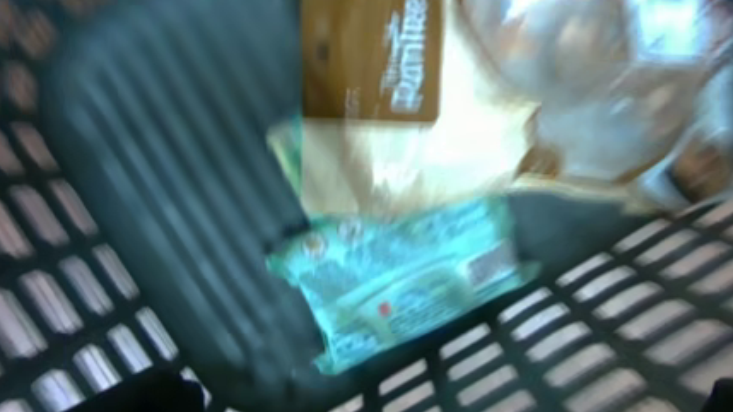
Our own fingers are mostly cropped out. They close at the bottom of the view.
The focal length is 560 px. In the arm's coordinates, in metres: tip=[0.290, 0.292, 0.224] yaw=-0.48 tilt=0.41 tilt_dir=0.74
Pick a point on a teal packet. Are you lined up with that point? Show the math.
Teal packet: pixel (390, 277)
Where the gripper would land: (392, 245)
Gap right in the image ≈ -0.001 m
Gap up in the image ≈ -0.016 m
Image right, in the arm's axes = (cos(yaw), sin(yaw)) = (cos(-0.48), sin(-0.48)) = (0.887, -0.462)
Image up, in the arm's axes = (-sin(yaw), cos(yaw)) = (0.462, 0.887)
Move = gap right × image right + gap up × image up = -0.001 × (0.887, -0.462) + (-0.016) × (0.462, 0.887) = (-0.008, -0.014) m
Target = tip + move = (0.290, 0.292) + (-0.008, -0.014) = (0.282, 0.278) m
Length of the move = √((-0.008)² + (-0.014)²) = 0.016 m
Lined up (within 0.02 m)? 0.016 < 0.02, so yes
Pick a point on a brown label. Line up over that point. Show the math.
Brown label: pixel (371, 21)
Where the gripper would land: (392, 245)
Gap right in the image ≈ -0.010 m
Gap up in the image ≈ 0.104 m
Image right, in the arm's axes = (cos(yaw), sin(yaw)) = (cos(-0.48), sin(-0.48)) = (0.887, -0.462)
Image up, in the arm's axes = (-sin(yaw), cos(yaw)) = (0.462, 0.887)
Move = gap right × image right + gap up × image up = -0.010 × (0.887, -0.462) + 0.104 × (0.462, 0.887) = (0.039, 0.097) m
Target = tip + move = (0.290, 0.292) + (0.039, 0.097) = (0.329, 0.389) m
Length of the move = √(0.039² + 0.097²) = 0.105 m
Lined up already (within 0.02 m)? 0.105 ≥ 0.02, so no
